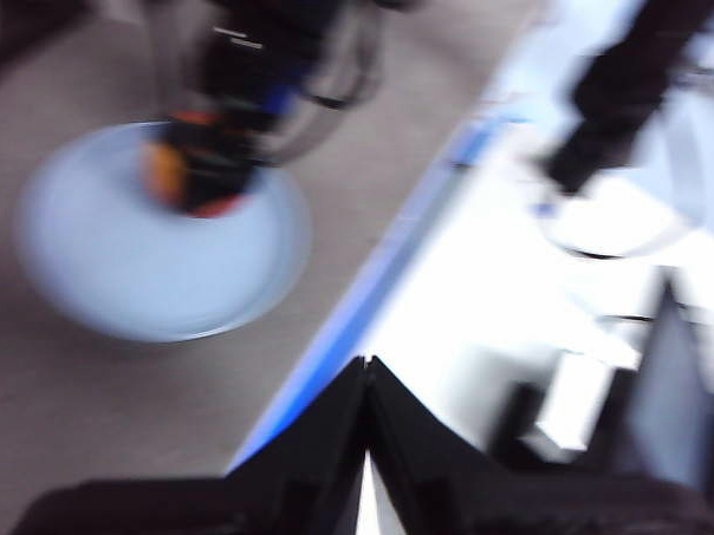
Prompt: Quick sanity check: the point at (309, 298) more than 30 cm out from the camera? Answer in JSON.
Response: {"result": true}

